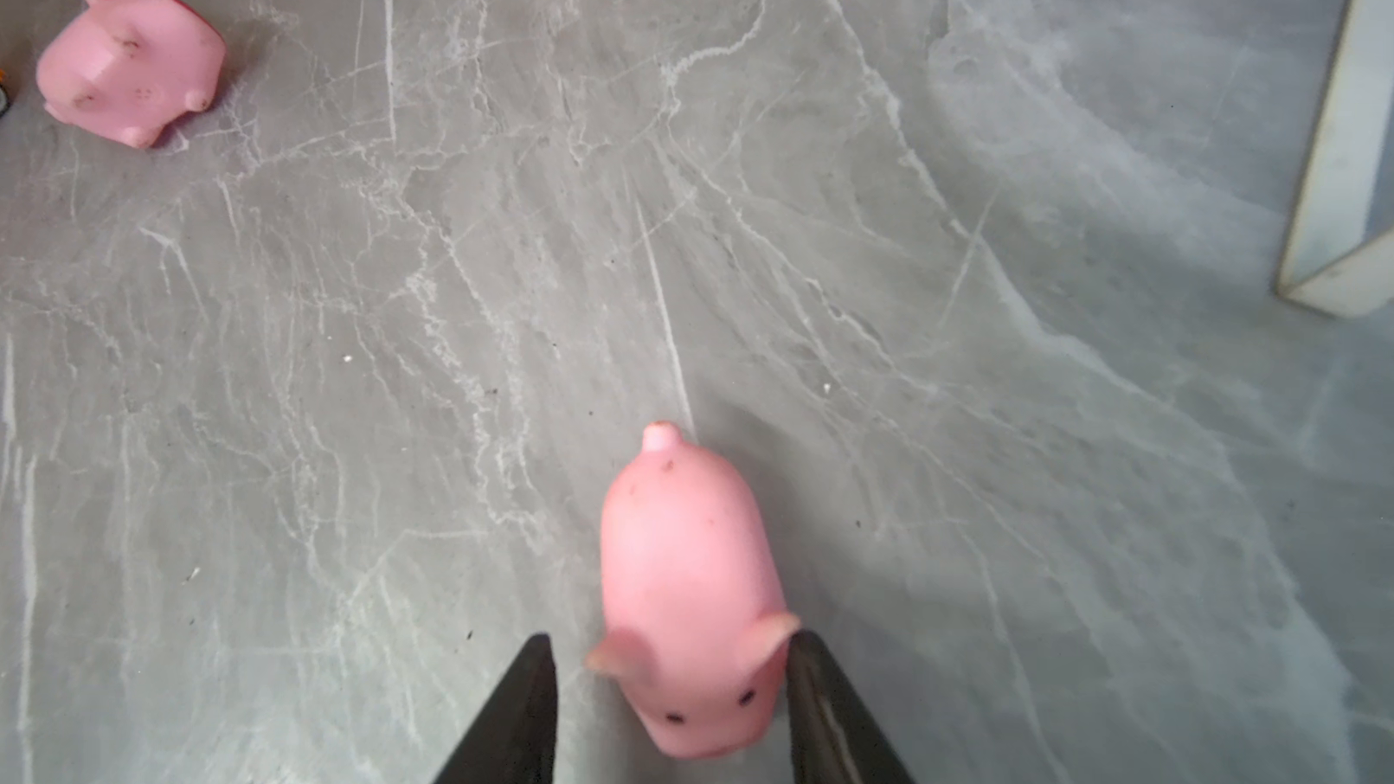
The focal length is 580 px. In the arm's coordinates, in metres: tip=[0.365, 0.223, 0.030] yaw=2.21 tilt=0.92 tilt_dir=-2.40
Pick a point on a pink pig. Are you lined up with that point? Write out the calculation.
Pink pig: pixel (683, 562)
Going straight down, the gripper lands at: (663, 660)
Gap right in the image ≈ 0.005 m
Gap up in the image ≈ 0.013 m
Image right, in the arm's axes = (cos(yaw), sin(yaw)) = (cos(2.21), sin(2.21)) = (-0.597, 0.803)
Image up, in the arm's axes = (-sin(yaw), cos(yaw)) = (-0.803, -0.597)
Move = gap right × image right + gap up × image up = 0.005 × (-0.597, 0.803) + 0.013 × (-0.803, -0.597) = (-0.013, -0.004) m
New position = tip + move = (0.365, 0.223) + (-0.013, -0.004) = (0.352, 0.219) m
Distance to move = √((-0.013)² + (-0.004)²) = 0.014 m
Lined up (within 0.02 m)? 0.014 < 0.02, so yes
